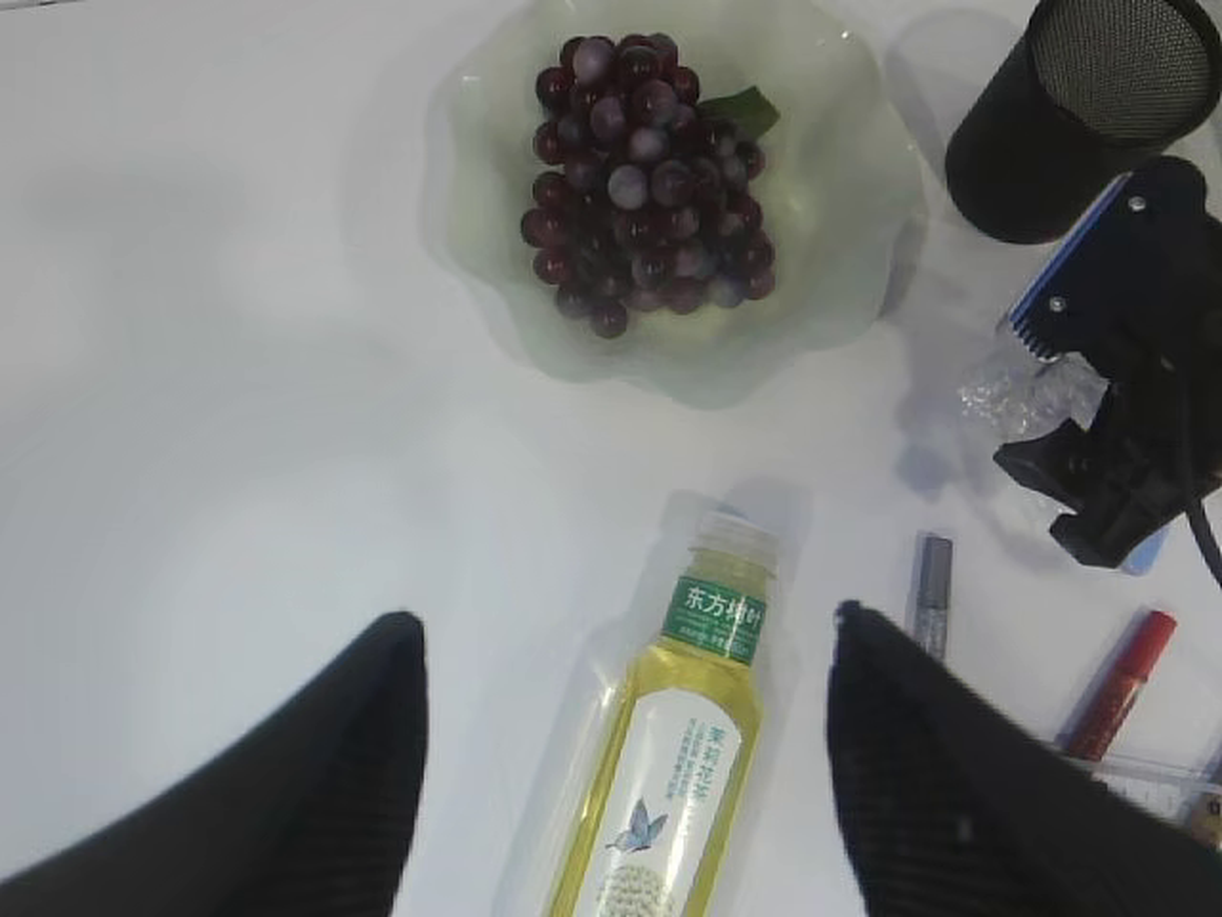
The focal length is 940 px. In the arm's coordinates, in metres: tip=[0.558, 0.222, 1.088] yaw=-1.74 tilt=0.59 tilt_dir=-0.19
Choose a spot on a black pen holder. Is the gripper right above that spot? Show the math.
Black pen holder: at (1098, 106)
Where the gripper would land: (607, 647)
Gap right in the image ≈ 0.204 m
Gap up in the image ≈ 0.226 m
Image right, in the arm's axes = (cos(yaw), sin(yaw)) = (cos(-1.74), sin(-1.74)) = (-0.168, -0.986)
Image up, in the arm's axes = (-sin(yaw), cos(yaw)) = (0.986, -0.168)
Move = gap right × image right + gap up × image up = 0.204 × (-0.168, -0.986) + 0.226 × (0.986, -0.168) = (0.189, -0.239) m
Goal = tip + move = (0.558, 0.222) + (0.189, -0.239) = (0.747, -0.017) m
Length of the move = √(0.189² + (-0.239)²) = 0.305 m
Lined up (within 0.02 m)? 0.305 ≥ 0.02, so no
